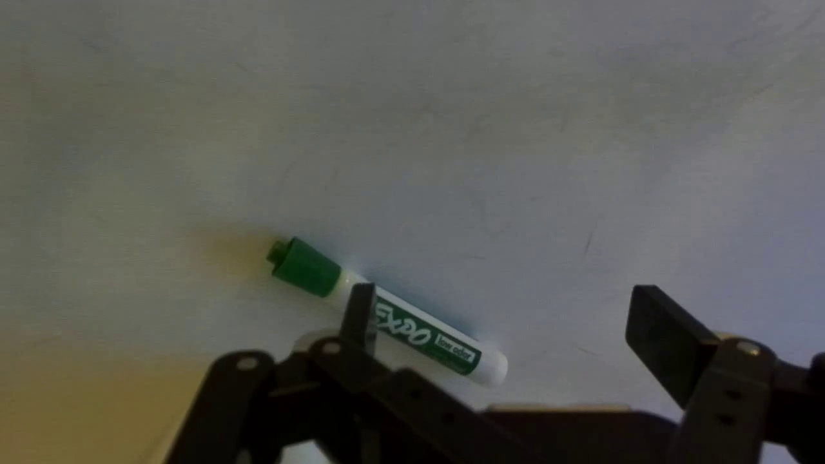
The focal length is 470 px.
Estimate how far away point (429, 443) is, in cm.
7.9
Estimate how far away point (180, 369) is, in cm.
21.6
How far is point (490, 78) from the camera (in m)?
0.186
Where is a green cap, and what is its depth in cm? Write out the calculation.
Pixel: (307, 269)
Opposite edges: (271, 248), (334, 285)
Span in the image = √((334 - 271)² + (285 - 248)²) = 73 px
True span ≈ 3.0 cm
Depth = focal length × true span / span in the image = 470 × 3.0 / 73 = 19.3 cm
